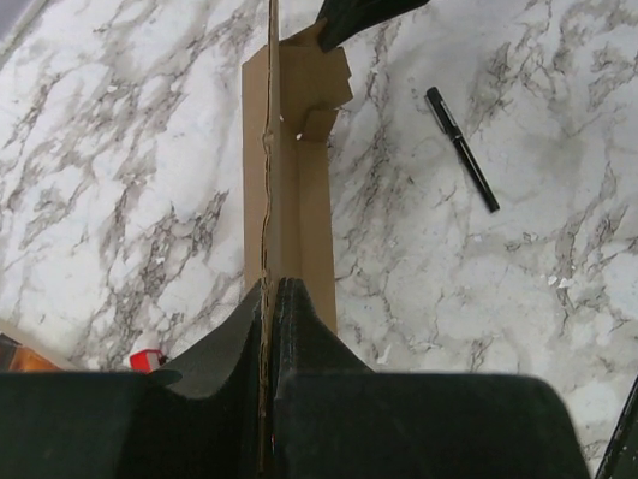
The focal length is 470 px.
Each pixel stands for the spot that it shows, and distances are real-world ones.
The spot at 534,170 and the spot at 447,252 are 10.8 cm apart.
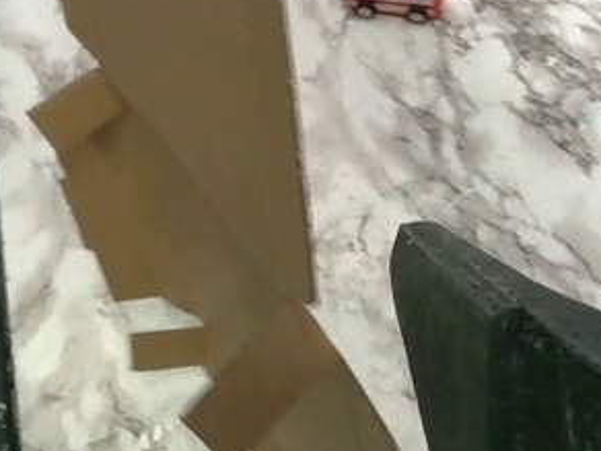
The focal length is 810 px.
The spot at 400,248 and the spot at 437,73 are 43.6 cm apart.
